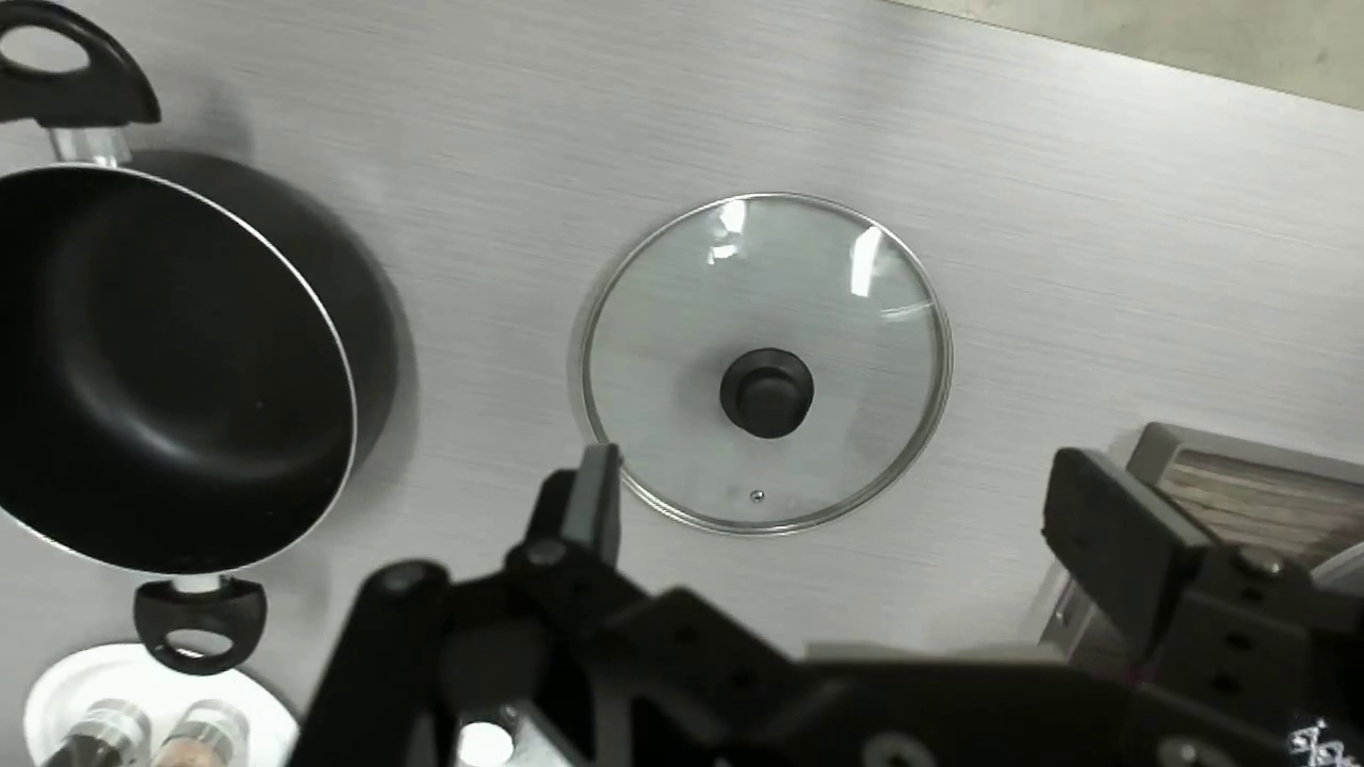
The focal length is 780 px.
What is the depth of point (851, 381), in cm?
53.9
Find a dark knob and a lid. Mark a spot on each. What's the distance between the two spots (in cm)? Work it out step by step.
Dark knob: at (764, 385), depth ≈ 48.3 cm
Lid: at (769, 339), depth ≈ 52.7 cm
Difference across the image ≈ 3.2 cm
Depth difference = 52.7 - 48.3 = 4.4 cm
Distance = sqrt(difference across the image^2 + depth difference^2) = sqrt(3.2^2 + 4.4^2) = 5.4 cm
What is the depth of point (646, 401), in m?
0.544
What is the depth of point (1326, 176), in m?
0.487
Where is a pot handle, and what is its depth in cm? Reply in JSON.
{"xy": [225, 610], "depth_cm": 50.6}
